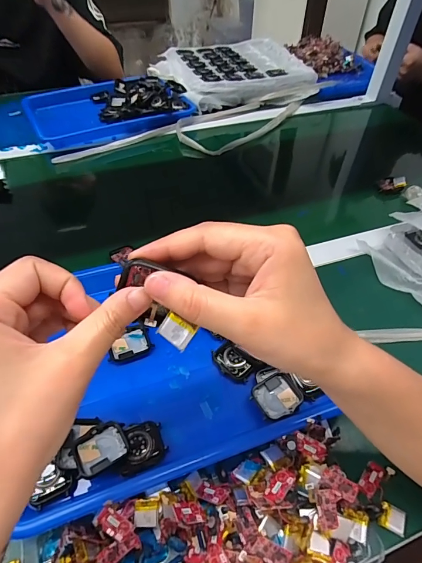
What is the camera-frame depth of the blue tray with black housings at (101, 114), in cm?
77.2
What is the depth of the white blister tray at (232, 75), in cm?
86.7
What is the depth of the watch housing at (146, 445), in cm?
30.8
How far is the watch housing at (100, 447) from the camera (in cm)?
30.2
